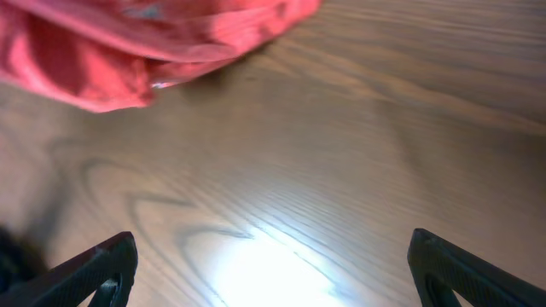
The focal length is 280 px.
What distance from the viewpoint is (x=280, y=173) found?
0.291 meters

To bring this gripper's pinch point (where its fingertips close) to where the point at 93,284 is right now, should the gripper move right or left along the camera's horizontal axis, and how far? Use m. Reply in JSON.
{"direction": "left", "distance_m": 0.047}

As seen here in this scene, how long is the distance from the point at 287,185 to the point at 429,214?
0.131 m

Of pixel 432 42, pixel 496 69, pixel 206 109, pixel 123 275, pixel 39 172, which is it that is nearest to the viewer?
pixel 123 275

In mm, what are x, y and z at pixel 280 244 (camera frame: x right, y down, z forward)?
(10, 93, 278)

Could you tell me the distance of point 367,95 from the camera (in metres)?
0.270

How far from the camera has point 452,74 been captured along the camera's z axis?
245mm

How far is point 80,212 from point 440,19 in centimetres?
49.7

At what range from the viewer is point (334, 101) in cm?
28.1

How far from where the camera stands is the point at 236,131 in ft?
1.042

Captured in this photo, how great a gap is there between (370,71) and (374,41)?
32mm

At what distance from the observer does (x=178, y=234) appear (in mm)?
324

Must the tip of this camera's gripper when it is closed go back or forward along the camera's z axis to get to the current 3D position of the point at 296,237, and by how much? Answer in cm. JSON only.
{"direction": "forward", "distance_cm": 17.9}

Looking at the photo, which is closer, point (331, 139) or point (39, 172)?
point (331, 139)

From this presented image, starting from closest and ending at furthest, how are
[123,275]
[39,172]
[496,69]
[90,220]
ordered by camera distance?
[123,275]
[496,69]
[90,220]
[39,172]

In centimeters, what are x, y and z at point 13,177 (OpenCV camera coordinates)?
(-43.5, 4.3, 46.4)

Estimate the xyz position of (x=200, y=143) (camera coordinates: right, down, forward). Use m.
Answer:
(-0.085, -0.010, 0.334)

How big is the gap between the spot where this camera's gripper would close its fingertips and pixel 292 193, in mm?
189

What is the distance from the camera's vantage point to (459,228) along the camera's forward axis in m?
0.226

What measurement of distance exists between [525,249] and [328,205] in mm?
151

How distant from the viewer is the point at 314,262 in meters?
0.263

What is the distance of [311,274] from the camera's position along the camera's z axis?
0.862 feet

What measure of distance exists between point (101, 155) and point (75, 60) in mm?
205

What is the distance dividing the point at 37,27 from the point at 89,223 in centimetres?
27.1

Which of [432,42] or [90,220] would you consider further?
[90,220]

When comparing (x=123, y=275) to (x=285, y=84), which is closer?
(x=123, y=275)

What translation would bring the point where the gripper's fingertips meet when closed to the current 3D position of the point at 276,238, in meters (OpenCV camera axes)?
(0.007, 0.053, 0.186)
